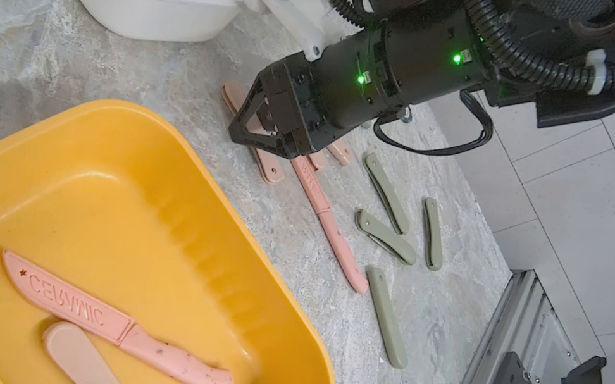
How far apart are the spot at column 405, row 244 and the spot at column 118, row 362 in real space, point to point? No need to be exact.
36 centimetres
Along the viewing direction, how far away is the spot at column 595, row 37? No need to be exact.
25 centimetres
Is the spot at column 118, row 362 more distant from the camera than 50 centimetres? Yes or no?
no
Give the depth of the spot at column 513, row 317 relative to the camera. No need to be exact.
64 centimetres
